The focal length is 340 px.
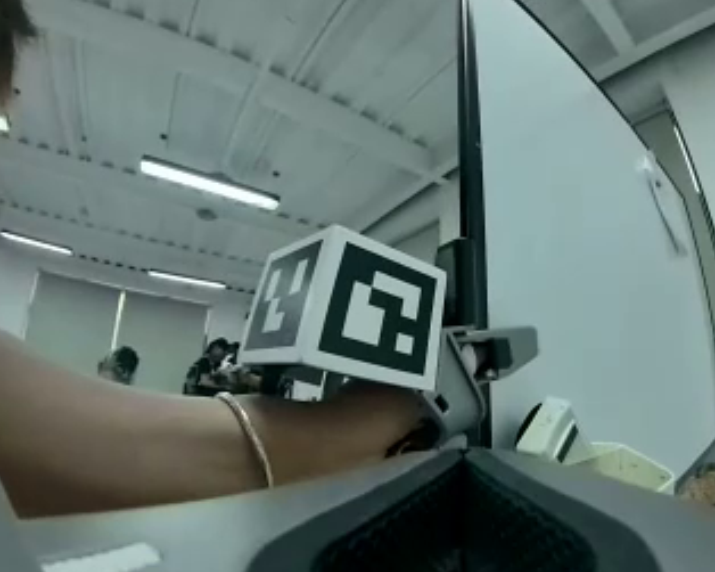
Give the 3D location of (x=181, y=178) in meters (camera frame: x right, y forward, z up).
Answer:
(-1.296, 2.462, 0.747)

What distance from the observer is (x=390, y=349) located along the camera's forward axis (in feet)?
0.490

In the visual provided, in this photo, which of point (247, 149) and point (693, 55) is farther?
point (247, 149)

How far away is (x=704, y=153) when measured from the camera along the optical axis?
91.3 cm

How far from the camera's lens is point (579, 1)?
111.4 centimetres

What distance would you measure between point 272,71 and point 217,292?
3.789 metres

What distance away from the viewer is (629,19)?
107.8 centimetres

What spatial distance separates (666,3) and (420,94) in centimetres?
146.9

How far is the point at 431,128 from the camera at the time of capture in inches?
88.13

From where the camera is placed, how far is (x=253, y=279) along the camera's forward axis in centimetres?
488.0

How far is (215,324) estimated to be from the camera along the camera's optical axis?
5042mm

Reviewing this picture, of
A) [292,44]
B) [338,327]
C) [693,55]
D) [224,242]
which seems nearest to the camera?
[338,327]

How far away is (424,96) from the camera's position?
1.974 metres

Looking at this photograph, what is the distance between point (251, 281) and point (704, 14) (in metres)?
5.148

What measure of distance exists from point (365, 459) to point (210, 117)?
2710 millimetres

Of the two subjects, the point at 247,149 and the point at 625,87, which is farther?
the point at 247,149

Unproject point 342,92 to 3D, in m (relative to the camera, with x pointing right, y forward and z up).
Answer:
(-0.142, 2.043, 1.198)

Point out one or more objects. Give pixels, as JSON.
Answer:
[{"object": "whiteboard", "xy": [565, 258]}]
